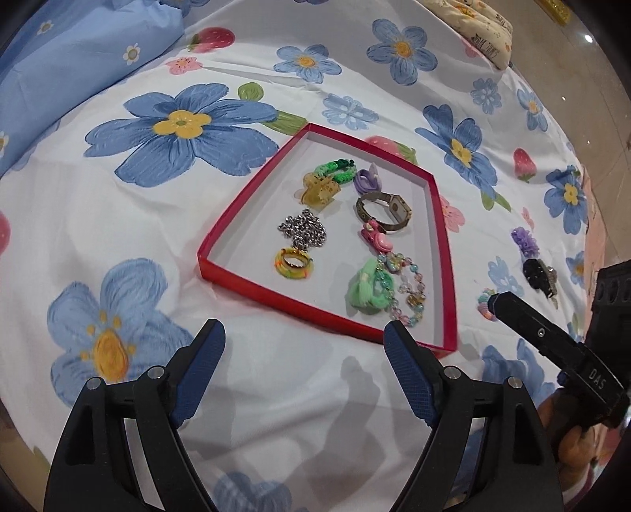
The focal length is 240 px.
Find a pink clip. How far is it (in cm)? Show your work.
Position in the image: (371, 233)
Endpoints: (365, 223), (386, 253)
Apparent size = √((386 − 365)² + (253 − 223)²) = 37 px
True size ≈ 3.7 cm
Depth = focal length × true size / apparent size = 240 × 3.7 / 37 = 24.0 cm
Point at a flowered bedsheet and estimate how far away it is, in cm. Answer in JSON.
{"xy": [112, 192], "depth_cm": 17.3}
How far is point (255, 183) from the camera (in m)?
0.23
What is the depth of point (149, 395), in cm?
5.7
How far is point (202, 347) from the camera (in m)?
0.09
